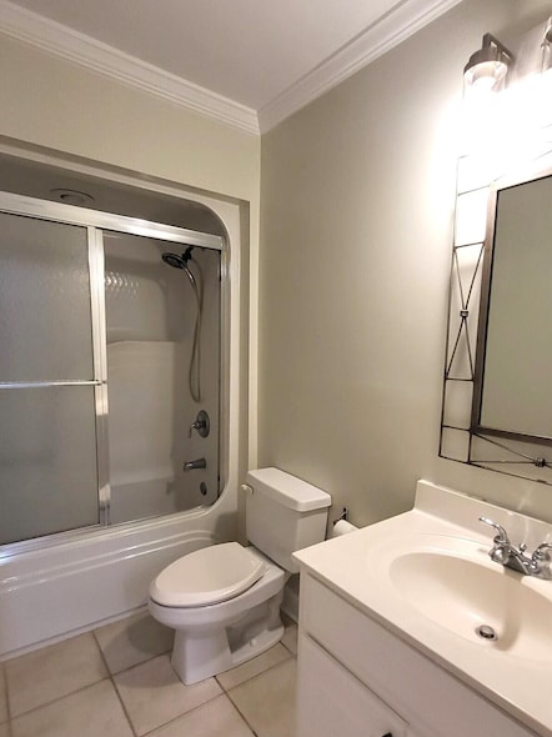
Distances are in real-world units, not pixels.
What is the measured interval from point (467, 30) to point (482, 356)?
3.14ft

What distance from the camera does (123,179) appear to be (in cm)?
192

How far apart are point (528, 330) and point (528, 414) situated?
23 centimetres

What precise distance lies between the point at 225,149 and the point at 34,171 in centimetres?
90

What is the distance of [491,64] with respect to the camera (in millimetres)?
1108

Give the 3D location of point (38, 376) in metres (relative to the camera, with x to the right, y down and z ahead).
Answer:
(-1.16, 0.06, 2.09)

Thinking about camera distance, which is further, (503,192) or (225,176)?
(225,176)

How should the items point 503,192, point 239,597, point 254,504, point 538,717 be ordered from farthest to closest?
1. point 254,504
2. point 239,597
3. point 503,192
4. point 538,717

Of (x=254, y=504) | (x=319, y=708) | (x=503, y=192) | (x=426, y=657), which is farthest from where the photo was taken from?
(x=254, y=504)

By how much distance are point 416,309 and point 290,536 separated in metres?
1.05

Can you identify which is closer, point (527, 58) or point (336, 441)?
point (527, 58)

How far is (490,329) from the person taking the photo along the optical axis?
1.16m

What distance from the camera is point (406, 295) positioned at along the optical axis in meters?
1.41

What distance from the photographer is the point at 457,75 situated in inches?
50.6

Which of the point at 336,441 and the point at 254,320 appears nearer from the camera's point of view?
the point at 336,441

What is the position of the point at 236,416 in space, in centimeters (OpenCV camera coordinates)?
(-20, 28, 222)

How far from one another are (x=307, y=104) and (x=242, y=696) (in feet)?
7.94

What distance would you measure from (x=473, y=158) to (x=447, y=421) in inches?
30.7

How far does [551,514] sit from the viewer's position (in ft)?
3.29

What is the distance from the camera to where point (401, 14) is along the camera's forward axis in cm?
140

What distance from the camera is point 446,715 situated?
0.68m

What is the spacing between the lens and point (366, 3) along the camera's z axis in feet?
4.64

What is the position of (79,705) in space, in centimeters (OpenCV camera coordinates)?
(-73, 126, 146)
